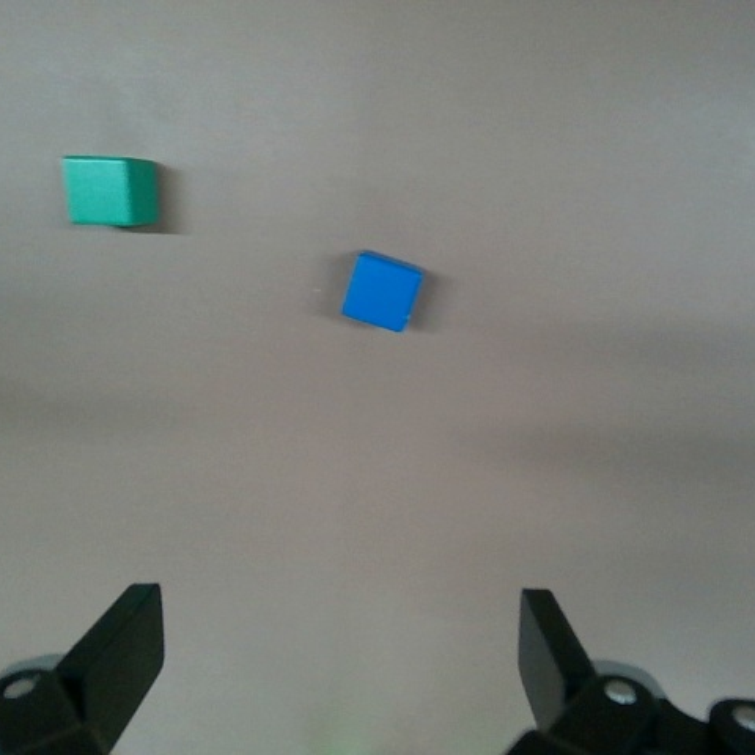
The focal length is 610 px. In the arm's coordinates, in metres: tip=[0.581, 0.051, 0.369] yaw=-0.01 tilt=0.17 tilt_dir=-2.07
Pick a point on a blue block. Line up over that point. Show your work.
Blue block: pixel (381, 294)
Going straight down, the gripper lands at: (405, 337)
Offset right in the image ≈ -0.016 m
Offset up in the image ≈ 0.042 m
Image right, in the arm's axes = (cos(yaw), sin(yaw)) = (cos(-0.01), sin(-0.01)) = (1.000, -0.010)
Image up, in the arm's axes = (-sin(yaw), cos(yaw)) = (0.010, 1.000)
Move = offset right · image right + offset up · image up = -0.016 · (1.000, -0.010) + 0.042 · (0.010, 1.000) = (-0.016, 0.042) m
New position = tip + move = (0.581, 0.051) + (-0.016, 0.042) = (0.565, 0.093) m
Length of the move = √((-0.016)² + 0.042²) = 0.045 m
Lined up before moving (within 0.02 m)? 0.045 ≥ 0.02, so no
